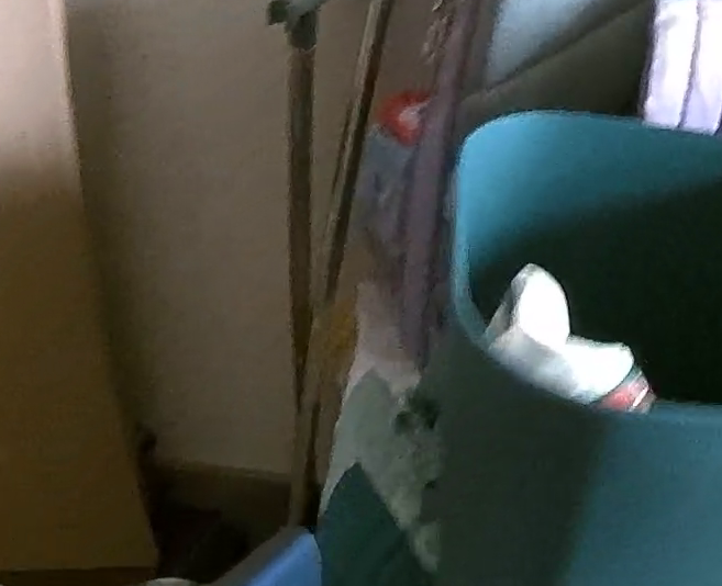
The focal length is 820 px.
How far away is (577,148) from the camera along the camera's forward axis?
0.419m

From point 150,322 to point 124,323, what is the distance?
0.031 meters

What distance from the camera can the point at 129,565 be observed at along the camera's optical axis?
96.9 cm

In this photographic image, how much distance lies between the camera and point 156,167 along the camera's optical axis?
766 millimetres

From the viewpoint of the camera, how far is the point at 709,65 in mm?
416

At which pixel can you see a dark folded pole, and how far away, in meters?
[341, 139], 0.674 meters

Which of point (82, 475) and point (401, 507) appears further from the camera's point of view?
point (82, 475)

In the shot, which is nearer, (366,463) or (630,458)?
(630,458)

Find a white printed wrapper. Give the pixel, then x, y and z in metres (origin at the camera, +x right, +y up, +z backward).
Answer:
[561,359], at (0.065, -0.022, -0.261)

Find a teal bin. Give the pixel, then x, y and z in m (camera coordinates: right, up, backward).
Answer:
(714,491), at (0.116, -0.066, -0.248)

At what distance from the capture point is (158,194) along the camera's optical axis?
30.82 inches

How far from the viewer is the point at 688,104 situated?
16.70 inches

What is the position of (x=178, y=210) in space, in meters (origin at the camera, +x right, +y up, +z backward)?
(-0.181, 0.081, -0.792)

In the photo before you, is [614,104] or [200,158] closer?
[614,104]

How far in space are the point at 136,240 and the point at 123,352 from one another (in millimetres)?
153

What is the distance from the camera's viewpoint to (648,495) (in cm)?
25.4

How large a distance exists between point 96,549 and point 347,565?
21.44 inches

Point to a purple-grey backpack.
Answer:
(714, 52)

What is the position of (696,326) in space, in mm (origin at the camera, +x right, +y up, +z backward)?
(202, -19, -467)

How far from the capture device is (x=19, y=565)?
3.096 feet

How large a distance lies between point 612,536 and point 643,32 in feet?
0.944
